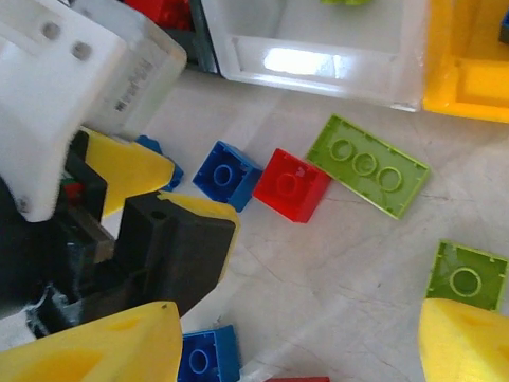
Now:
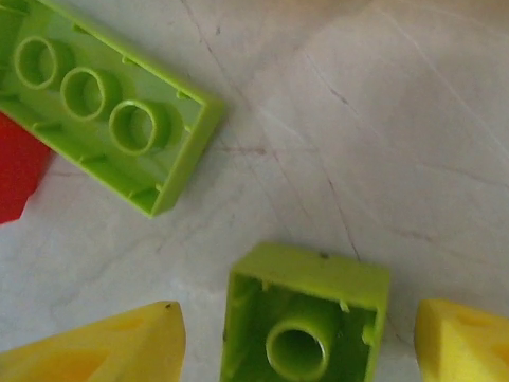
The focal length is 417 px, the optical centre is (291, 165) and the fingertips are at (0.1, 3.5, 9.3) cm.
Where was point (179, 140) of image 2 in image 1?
[407, 187]
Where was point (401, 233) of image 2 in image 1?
out of view
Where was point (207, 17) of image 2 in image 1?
[425, 136]
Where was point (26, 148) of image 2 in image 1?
[323, 186]
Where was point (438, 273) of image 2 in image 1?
out of view
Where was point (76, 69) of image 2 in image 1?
[364, 153]
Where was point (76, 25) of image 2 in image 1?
[367, 134]
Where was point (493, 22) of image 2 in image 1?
out of view
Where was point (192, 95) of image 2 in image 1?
[423, 167]
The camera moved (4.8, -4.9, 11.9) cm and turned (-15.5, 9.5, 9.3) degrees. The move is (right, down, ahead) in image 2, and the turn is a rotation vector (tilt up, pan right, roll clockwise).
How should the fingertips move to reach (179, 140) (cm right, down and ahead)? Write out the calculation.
Same point in image 1: (407, 187)
Lens distortion: small
Corrected for the turn = (407, 187) rotated by (15.5, -9.5, -9.3) degrees = (330, 60)
Disparity in x = 330 - 179 = 151 px
Pixels from centre = 330 - 291 = 39 px
Depth = (focal length * move right - pixels from centre * move ahead) / disparity = (417 * 4.8 - 39 * 11.9) / 151 = (2001.6 - 464.1) / 151 = 1537.5 / 151 = 10.2 cm
Right of the camera = (x - centre x) * depth / focal length = (179 - 291) * 10.2 / 417 = -2.7 cm
Down from the camera = (y - centre y) * depth / focal length = (140 - 165) * 10.2 / 417 = -0.6 cm
Offset = (right, down, depth) - fingertips = (-2.7, -0.6, 10.2) - (0.1, 3.5, 9.3) = (-2.8, -4.1, 0.9) cm
Between the fingers? no
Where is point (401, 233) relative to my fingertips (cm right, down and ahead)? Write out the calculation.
Same point in image 1: out of view, so can't triangulate
Depth ~ 9.7 cm
Right of the camera = (x - centre x) * depth / focal length = (401 - 291) * 9.7 / 417 = 2.6 cm
Down from the camera = (y - centre y) * depth / focal length = (233 - 165) * 9.7 / 417 = 1.6 cm
Offset = (right, down, depth) - fingertips = (2.6, 1.6, 9.7) - (0.1, 3.5, 9.3) = (2.5, -1.9, 0.4) cm
Between the fingers? maybe
